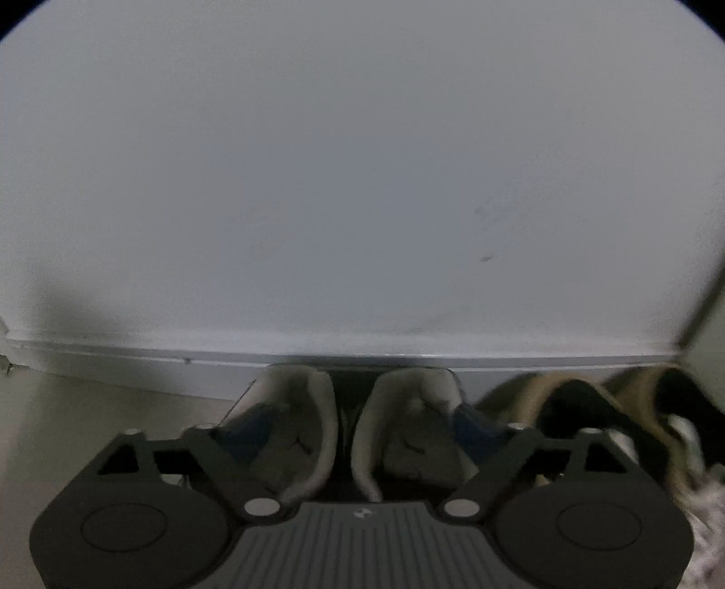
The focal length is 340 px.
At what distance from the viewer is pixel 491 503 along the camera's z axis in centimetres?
5.5

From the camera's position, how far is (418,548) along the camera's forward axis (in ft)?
0.14

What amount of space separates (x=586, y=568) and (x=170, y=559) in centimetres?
6.4

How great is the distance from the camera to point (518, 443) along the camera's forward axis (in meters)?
0.08

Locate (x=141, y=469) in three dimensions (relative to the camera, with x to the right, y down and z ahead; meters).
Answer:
(-0.053, 0.036, 0.061)

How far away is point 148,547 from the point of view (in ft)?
0.12

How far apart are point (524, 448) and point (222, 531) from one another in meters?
0.07

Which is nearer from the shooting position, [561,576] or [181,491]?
[561,576]

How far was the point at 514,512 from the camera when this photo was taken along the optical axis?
0.164 ft

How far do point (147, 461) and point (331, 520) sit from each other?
0.162 ft

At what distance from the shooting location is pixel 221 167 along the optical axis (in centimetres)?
14.8

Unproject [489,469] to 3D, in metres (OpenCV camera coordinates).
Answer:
(0.028, 0.034, 0.068)

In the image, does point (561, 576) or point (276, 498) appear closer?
point (561, 576)

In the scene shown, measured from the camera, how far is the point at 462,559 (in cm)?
4.1

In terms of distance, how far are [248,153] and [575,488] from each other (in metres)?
0.18

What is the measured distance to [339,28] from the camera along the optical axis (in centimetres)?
10.5

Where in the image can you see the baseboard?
[135,362]
